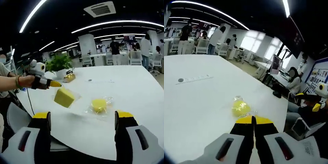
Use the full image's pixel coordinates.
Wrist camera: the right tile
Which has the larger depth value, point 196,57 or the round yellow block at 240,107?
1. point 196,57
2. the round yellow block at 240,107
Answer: 1
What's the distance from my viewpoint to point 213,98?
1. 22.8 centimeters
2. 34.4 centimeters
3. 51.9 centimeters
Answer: 2
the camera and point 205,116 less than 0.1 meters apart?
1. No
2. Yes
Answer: 1
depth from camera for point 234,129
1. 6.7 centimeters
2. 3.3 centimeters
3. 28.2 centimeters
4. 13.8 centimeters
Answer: 1
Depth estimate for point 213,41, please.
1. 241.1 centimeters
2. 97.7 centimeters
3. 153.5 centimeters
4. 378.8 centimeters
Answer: 1
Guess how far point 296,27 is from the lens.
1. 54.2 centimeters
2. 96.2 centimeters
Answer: 1
